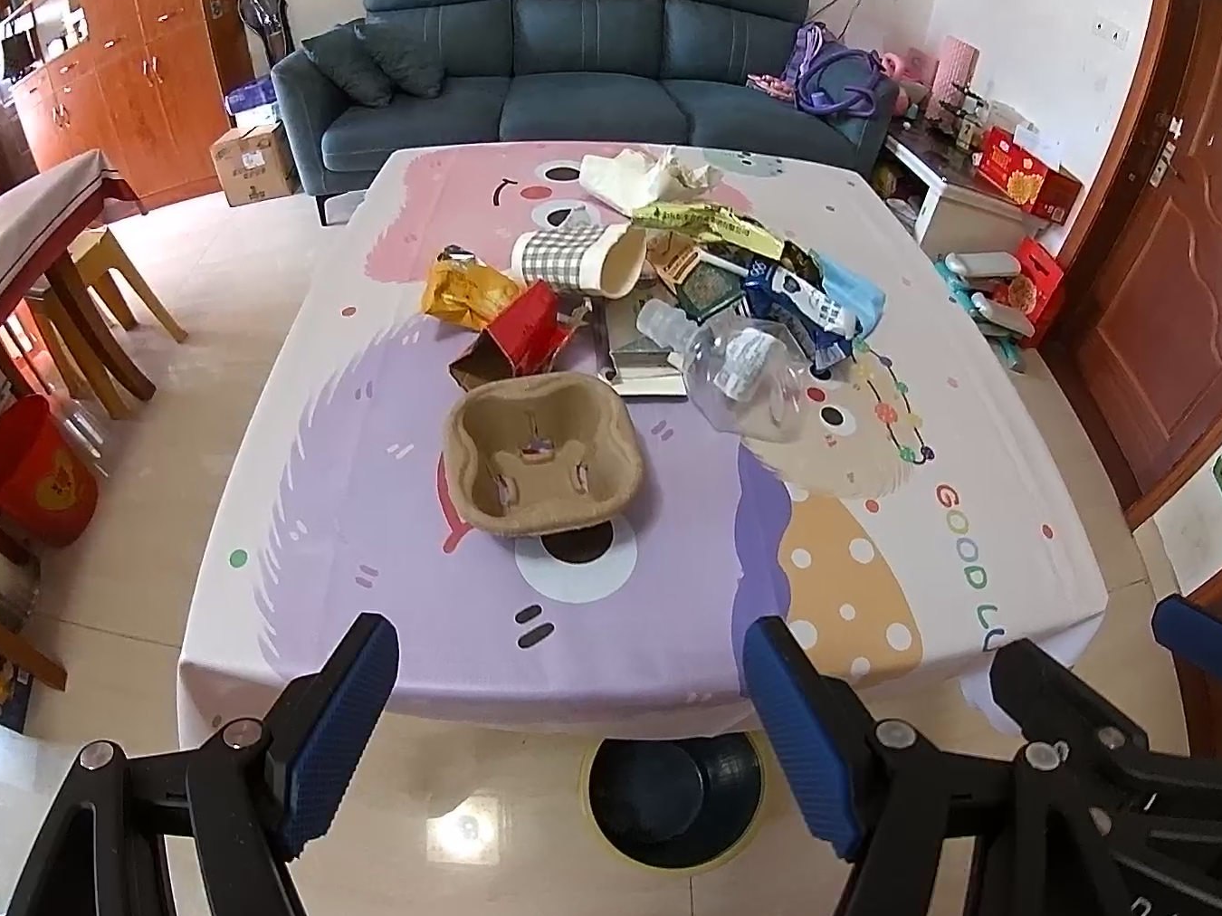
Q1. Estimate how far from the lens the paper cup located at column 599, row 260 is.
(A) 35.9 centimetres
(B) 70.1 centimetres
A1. A

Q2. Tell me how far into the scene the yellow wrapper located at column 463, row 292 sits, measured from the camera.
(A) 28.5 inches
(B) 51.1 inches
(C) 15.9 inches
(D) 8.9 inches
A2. C

